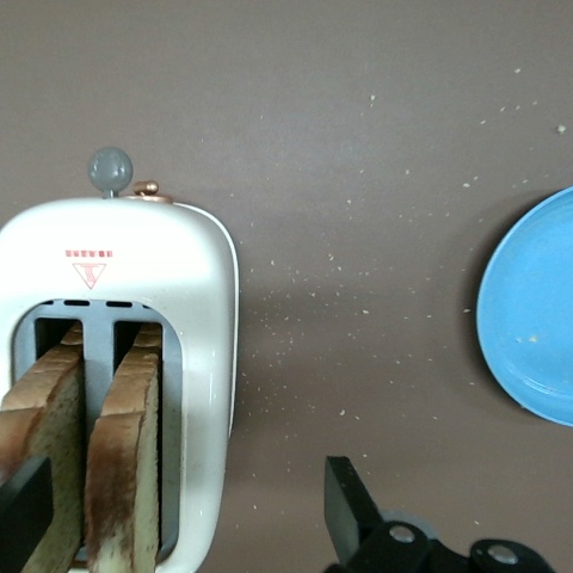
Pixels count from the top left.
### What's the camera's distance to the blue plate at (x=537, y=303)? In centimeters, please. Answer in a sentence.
In this image, the depth of the blue plate is roughly 37.2 centimeters.

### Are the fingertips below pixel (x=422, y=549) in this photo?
No.

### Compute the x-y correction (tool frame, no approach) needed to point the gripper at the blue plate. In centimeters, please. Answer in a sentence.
Relative to where the gripper currently aims, the blue plate lies 26.8 centimeters right and 3.4 centimeters up.

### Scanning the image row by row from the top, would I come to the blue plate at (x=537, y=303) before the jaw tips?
Yes.

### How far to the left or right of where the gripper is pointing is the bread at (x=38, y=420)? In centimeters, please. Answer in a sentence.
Laterally, the bread at (x=38, y=420) lies away from the gripper tips by 6.5 centimeters left.

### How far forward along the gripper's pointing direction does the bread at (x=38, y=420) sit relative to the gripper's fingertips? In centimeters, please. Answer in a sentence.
The axial distance from the jaws to the bread at (x=38, y=420) is 2.8 centimeters.

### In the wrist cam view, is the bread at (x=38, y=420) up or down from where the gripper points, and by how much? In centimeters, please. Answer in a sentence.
To bring the jaws onto the bread at (x=38, y=420) vertically in the wrist view, the gripper should travel 0.6 centimeters up.

